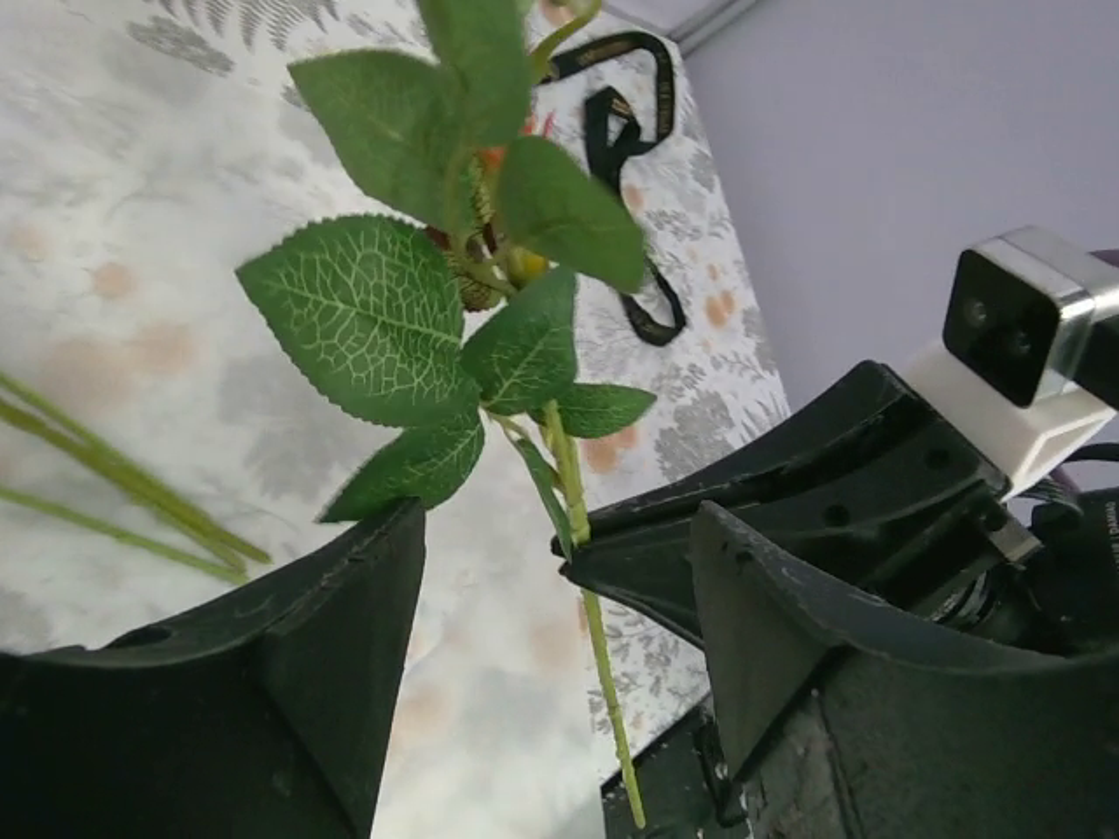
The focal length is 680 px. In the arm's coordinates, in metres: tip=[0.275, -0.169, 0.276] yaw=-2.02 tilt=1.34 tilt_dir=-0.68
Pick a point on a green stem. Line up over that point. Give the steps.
Green stem: at (48, 507)
Where the gripper would land: (173, 609)
Gap right in the picture: about -0.060 m
Gap up in the picture: about 0.038 m
Picture right, in the arm's axes = (cos(yaw), sin(yaw)) = (cos(-2.02), sin(-2.02)) = (-0.434, -0.901)
Picture up, in the arm's axes = (-sin(yaw), cos(yaw)) = (0.901, -0.434)
Move = gap right * picture right + gap up * picture up = -0.060 * (-0.434, -0.901) + 0.038 * (0.901, -0.434) = (0.060, 0.038) m
New position = tip + move = (0.275, -0.169) + (0.060, 0.038) = (0.335, -0.131) m
Distance to move = sqrt(0.060^2 + 0.038^2) = 0.071 m
Already lined up (within 0.02 m)? 0.071 >= 0.02, so no
